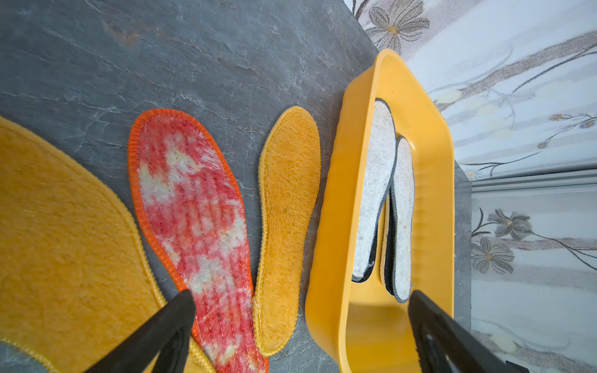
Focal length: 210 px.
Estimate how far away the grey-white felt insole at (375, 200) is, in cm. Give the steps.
True size: about 23.8 cm
Edges: (365, 274), (388, 107)
Apparent size = sqrt((388 - 365)^2 + (274 - 107)^2) = 169 px
Depth = focal length * true size / apparent size = 210 * 23.8 / 169 = 29.6 cm
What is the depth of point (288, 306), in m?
0.206
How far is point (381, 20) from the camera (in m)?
0.371
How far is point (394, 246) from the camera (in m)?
0.305
